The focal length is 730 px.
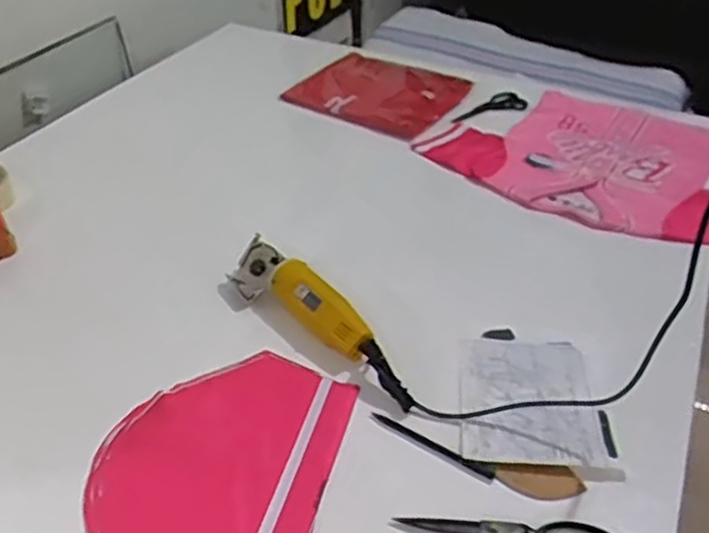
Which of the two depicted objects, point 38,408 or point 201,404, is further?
point 38,408

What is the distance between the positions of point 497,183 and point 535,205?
0.301 ft

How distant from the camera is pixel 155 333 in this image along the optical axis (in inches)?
43.15

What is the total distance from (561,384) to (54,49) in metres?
1.43

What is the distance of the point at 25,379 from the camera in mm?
1154

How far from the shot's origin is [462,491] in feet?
2.57

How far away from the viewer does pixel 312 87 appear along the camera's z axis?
165.5 centimetres

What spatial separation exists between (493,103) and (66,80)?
1.03m

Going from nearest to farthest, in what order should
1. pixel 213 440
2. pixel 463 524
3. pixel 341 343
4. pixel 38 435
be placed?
pixel 463 524 → pixel 213 440 → pixel 341 343 → pixel 38 435

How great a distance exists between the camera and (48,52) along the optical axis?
170.7cm

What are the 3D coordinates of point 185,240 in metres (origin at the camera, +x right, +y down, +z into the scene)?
(-0.275, -0.042, 1.185)

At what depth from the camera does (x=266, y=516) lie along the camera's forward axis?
76.5 cm

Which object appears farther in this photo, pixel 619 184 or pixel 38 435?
pixel 619 184

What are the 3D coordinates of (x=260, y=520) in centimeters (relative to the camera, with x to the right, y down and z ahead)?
(-9.8, 26.6, 76.1)

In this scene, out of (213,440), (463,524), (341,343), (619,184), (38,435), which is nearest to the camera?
(463,524)

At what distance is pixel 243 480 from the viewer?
799 mm

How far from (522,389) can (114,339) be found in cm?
62.4

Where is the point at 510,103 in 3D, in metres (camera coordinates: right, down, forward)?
(0.343, -0.358, 1.601)

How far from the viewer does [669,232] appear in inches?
47.54

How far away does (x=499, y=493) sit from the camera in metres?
0.78

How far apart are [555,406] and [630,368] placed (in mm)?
745

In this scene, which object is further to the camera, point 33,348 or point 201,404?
point 33,348
